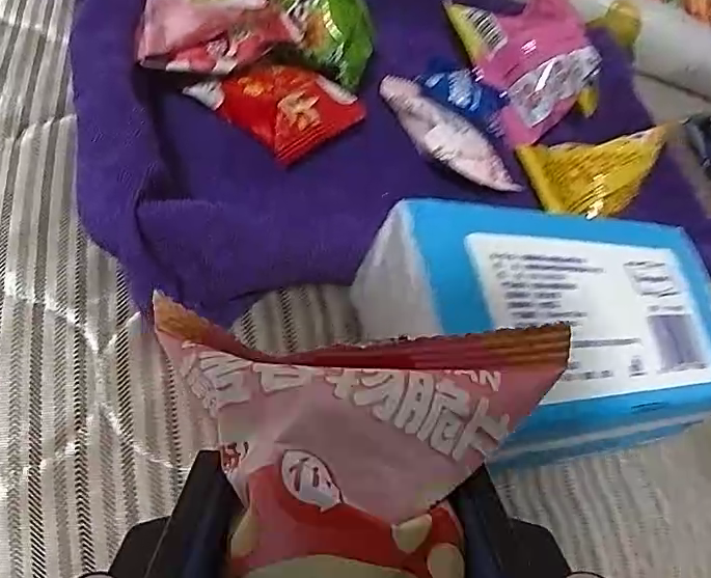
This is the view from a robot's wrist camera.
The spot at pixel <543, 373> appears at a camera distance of 10.7 cm.
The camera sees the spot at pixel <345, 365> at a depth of 10.4 cm.
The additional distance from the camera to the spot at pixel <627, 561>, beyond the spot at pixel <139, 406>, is 3.3 cm.
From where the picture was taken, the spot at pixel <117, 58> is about 23.1 cm away.
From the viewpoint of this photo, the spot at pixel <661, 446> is 28.0 cm away.
